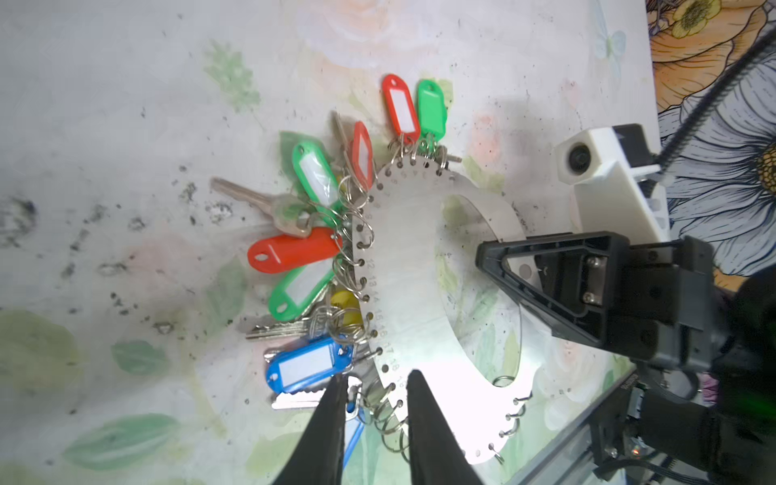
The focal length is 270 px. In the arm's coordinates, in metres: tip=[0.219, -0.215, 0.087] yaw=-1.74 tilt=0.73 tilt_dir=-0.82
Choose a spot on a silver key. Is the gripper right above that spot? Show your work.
Silver key: at (276, 206)
Going straight down, the gripper lands at: (315, 340)
Offset right in the image ≈ -0.023 m
Offset up in the image ≈ 0.070 m
Image right, in the arm's axes = (cos(yaw), sin(yaw)) = (cos(-1.74), sin(-1.74)) = (-0.168, -0.986)
Image up, in the arm's axes = (-sin(yaw), cos(yaw)) = (0.986, -0.168)
Move = offset right × image right + offset up × image up = -0.023 × (-0.168, -0.986) + 0.070 × (0.986, -0.168) = (0.073, 0.011) m
New position = tip + move = (0.219, -0.215) + (0.073, 0.011) = (0.292, -0.204) m
Length of the move = √(0.073² + 0.011²) = 0.074 m
Lined up (within 0.02 m)? 0.074 ≥ 0.02, so no
